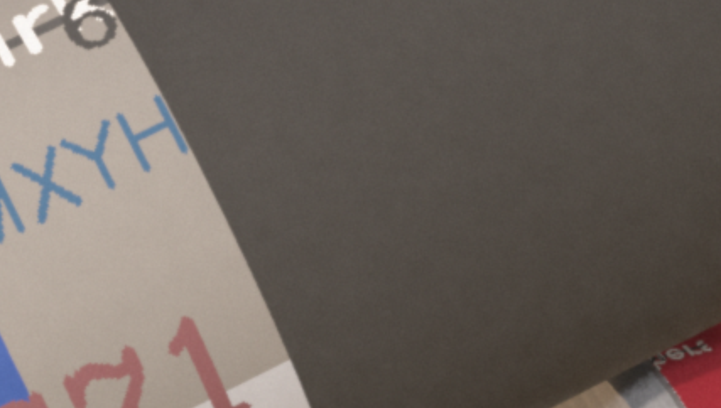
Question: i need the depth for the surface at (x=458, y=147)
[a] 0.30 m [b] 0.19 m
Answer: a

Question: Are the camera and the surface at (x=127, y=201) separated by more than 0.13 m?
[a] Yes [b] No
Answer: a

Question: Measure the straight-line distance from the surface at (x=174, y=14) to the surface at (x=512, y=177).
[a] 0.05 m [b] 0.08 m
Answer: a

